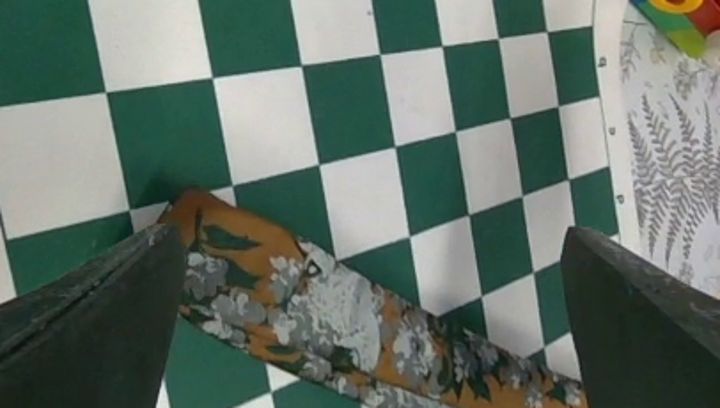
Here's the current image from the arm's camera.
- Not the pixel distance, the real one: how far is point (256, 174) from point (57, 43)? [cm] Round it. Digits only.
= 8
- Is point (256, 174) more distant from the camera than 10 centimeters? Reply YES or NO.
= YES
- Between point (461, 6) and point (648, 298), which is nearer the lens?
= point (648, 298)
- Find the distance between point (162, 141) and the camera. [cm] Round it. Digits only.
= 25
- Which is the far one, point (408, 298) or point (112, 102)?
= point (408, 298)
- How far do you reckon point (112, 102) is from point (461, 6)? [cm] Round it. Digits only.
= 16
